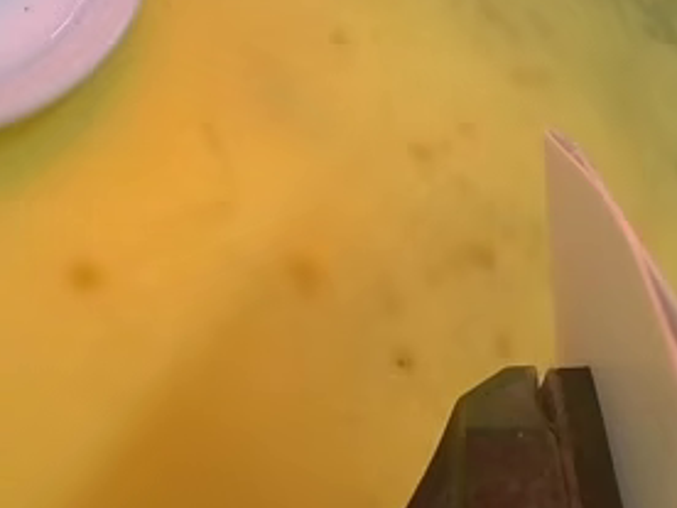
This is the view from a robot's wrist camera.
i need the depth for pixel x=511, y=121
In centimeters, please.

Around 20.1 centimeters

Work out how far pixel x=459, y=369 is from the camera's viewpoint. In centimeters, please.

Around 15.4 centimeters

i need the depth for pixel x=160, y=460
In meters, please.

Around 0.119 meters

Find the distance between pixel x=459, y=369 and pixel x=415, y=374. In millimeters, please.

Around 9 millimeters

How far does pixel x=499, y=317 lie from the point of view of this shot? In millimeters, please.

Around 165 millimeters

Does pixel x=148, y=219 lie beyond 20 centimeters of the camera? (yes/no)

No

